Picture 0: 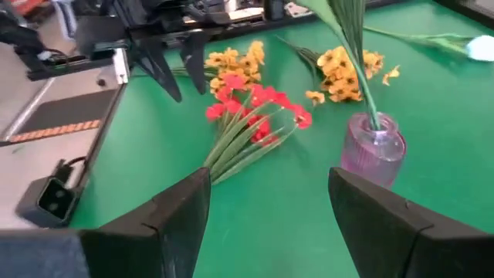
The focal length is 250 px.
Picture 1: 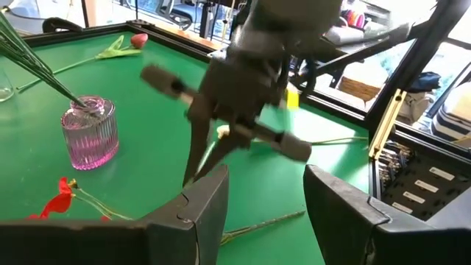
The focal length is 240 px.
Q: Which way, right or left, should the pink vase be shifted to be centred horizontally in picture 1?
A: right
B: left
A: A: right
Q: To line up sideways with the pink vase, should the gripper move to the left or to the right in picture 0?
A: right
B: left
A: A: right
